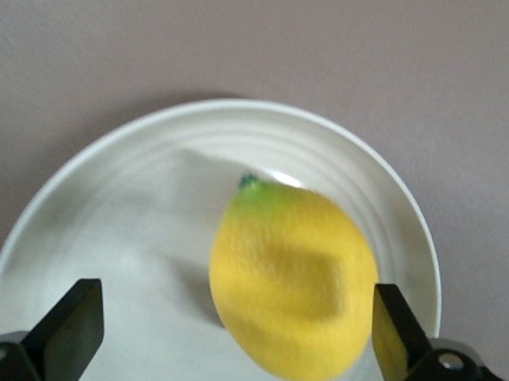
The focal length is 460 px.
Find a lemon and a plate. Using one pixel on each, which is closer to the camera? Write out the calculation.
Lemon: at (292, 281), depth: about 16.8 cm
Plate: at (100, 221), depth: about 19.6 cm
Depths: 16.8 < 19.6
Closer: lemon
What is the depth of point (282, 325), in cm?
16.7
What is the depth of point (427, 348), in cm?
11.4
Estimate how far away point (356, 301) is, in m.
0.174
